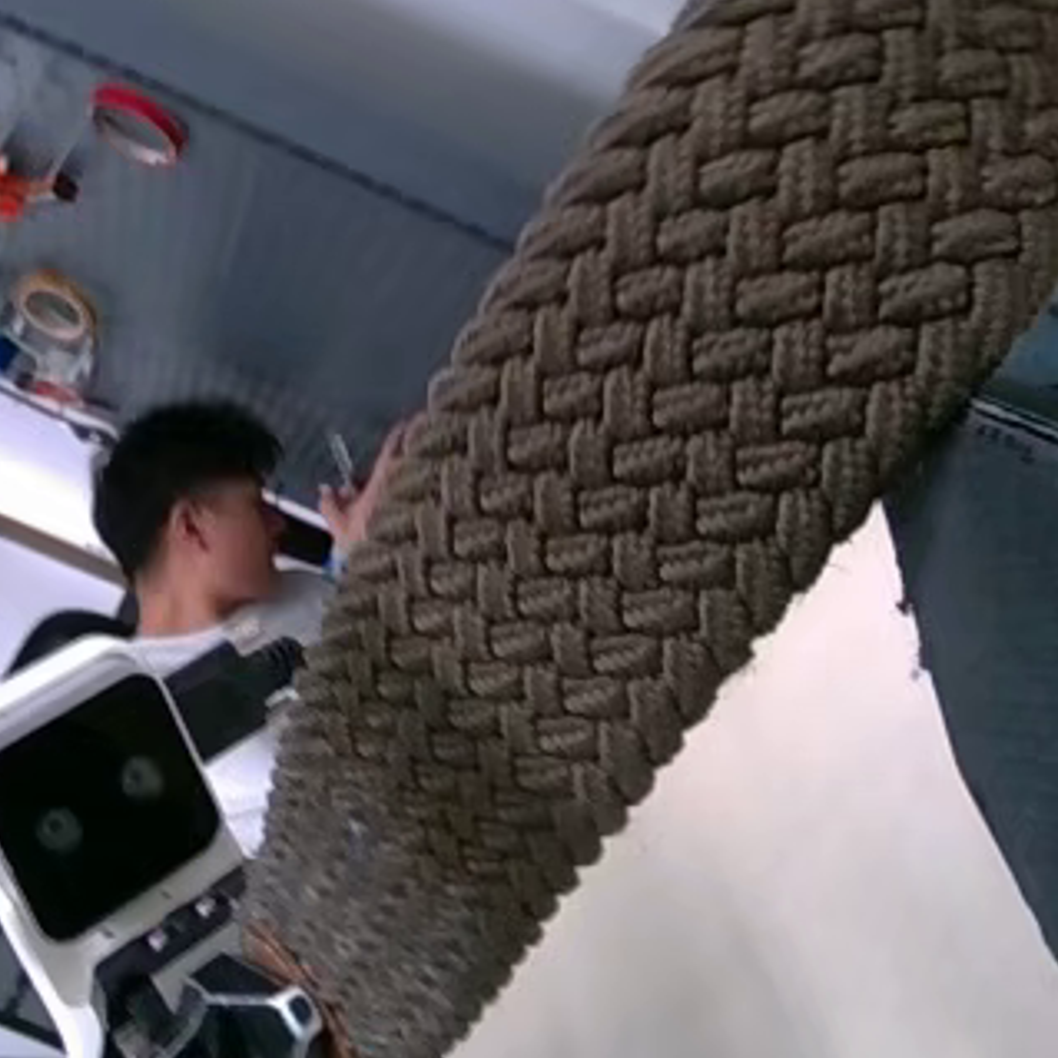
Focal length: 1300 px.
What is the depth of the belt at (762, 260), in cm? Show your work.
True size ~ 2.9 cm
Edges: (598, 130), (954, 413)
Apparent size = sqrt((954 - 598)**2 + (413 - 130)**2) = 455 px
Depth = focal length * true size / apparent size = 1300 * 2.9 / 455 = 8.3 cm
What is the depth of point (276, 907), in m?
0.118
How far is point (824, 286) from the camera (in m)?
0.080
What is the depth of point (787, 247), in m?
0.080
